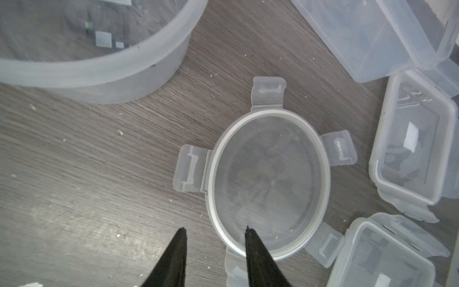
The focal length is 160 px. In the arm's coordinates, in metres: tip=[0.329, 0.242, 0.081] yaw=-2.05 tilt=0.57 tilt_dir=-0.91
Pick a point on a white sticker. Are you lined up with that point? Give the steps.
White sticker: pixel (410, 142)
Going straight down, the gripper lands at: (208, 206)
Error right in the picture ≈ 0.304 m
Error up in the picture ≈ 0.065 m
Picture right, in the arm's axes = (cos(yaw), sin(yaw)) = (cos(-2.05), sin(-2.05)) = (-0.461, -0.887)
Picture up, in the arm's axes = (-sin(yaw), cos(yaw)) = (0.887, -0.461)
Move = error right · picture right + error up · picture up = 0.304 · (-0.461, -0.887) + 0.065 · (0.887, -0.461) = (-0.082, -0.300) m
Target = tip + move = (0.329, 0.242) + (-0.082, -0.300) = (0.247, -0.058) m
Length of the move = √((-0.082)² + (-0.300)²) = 0.311 m
Lined up (within 0.02 m)? 0.311 ≥ 0.02, so no
